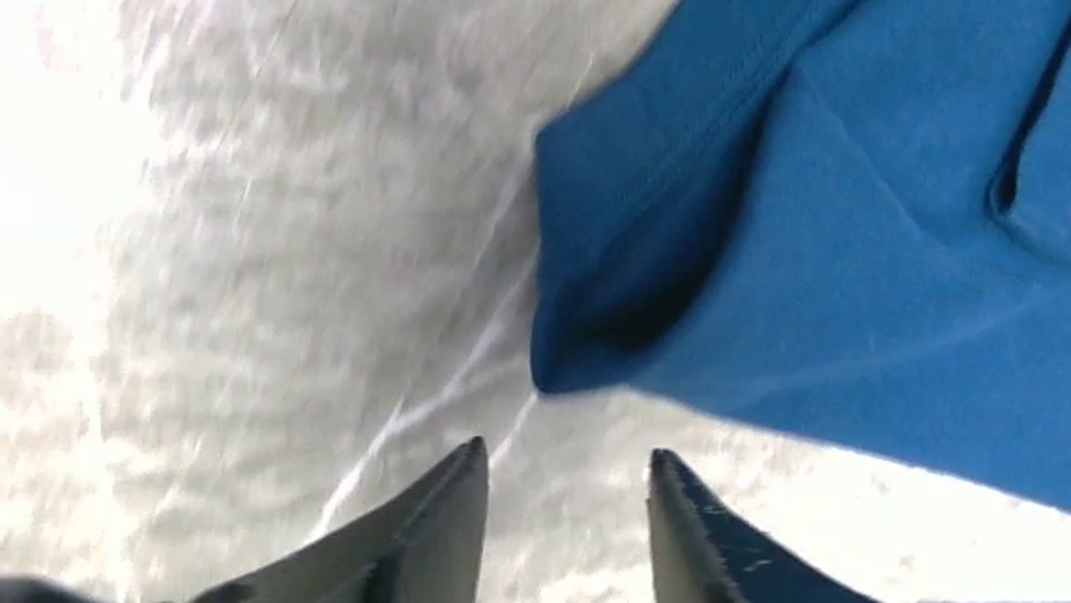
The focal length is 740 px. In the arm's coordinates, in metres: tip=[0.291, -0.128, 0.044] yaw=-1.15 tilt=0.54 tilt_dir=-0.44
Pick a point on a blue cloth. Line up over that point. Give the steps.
Blue cloth: at (875, 212)
Going straight down, the gripper lands at: (515, 384)
Error right in the image ≈ 0.085 m
Error up in the image ≈ 0.036 m
Image right, in the arm's axes = (cos(yaw), sin(yaw)) = (cos(-1.15), sin(-1.15)) = (0.408, -0.913)
Image up, in the arm's axes = (-sin(yaw), cos(yaw)) = (0.913, 0.408)
Move = error right × image right + error up × image up = 0.085 × (0.408, -0.913) + 0.036 × (0.913, 0.408) = (0.068, -0.063) m
New position = tip + move = (0.291, -0.128) + (0.068, -0.063) = (0.359, -0.191) m
Distance to move = √(0.068² + (-0.063)²) = 0.093 m
Lined up to begin with (within 0.02 m)? 0.093 ≥ 0.02, so no
